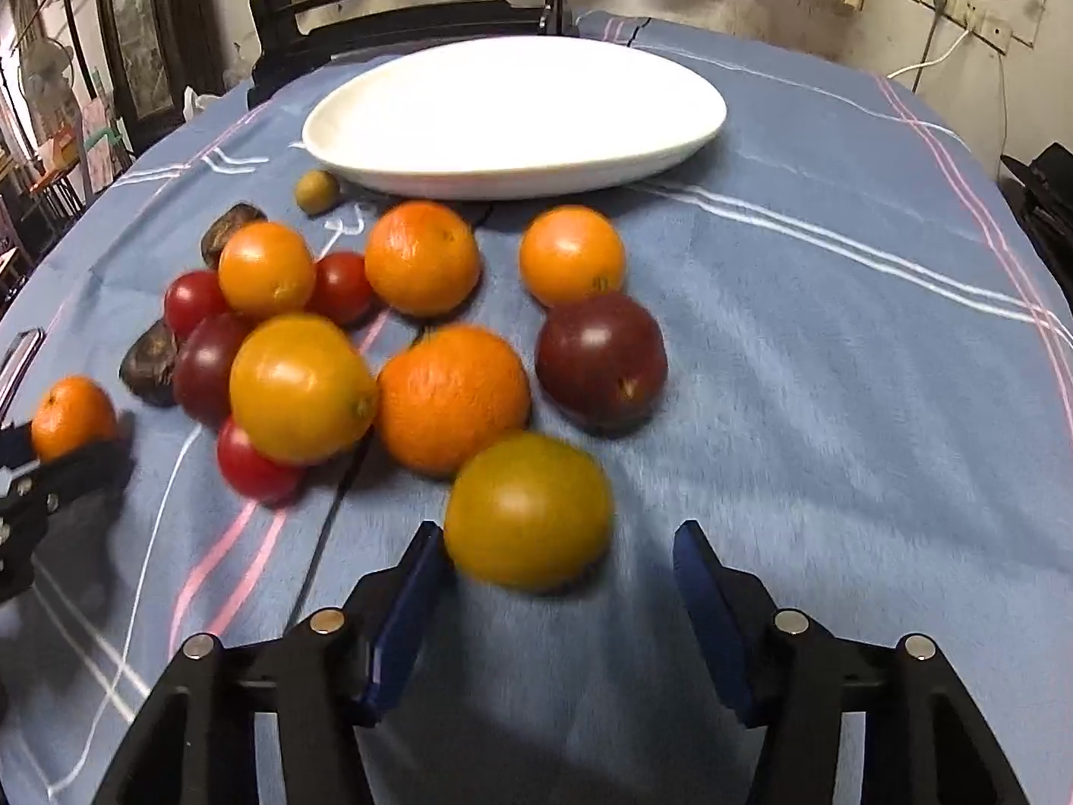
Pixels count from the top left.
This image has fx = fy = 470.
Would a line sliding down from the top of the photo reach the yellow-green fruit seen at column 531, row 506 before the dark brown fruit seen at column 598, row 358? no
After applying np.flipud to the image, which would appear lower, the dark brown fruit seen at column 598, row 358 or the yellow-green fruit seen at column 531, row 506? the dark brown fruit
